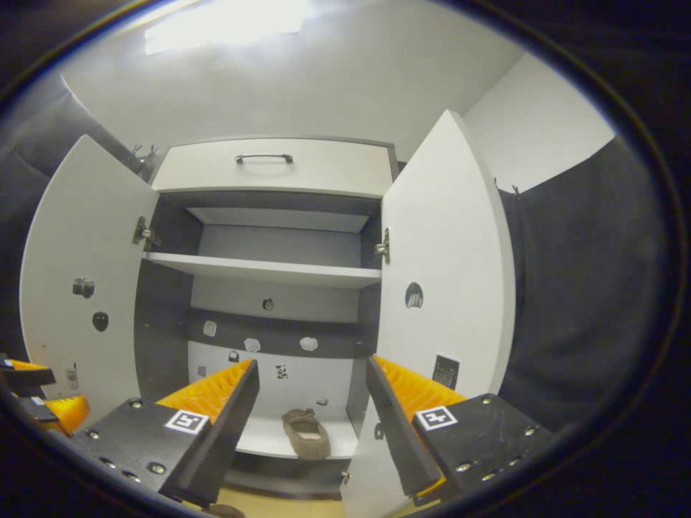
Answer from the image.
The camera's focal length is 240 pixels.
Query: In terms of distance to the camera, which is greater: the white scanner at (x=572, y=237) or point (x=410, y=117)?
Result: No white scanner in view.
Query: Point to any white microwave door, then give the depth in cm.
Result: Not in view.
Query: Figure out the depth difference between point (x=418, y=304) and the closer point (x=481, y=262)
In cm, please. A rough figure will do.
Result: 10
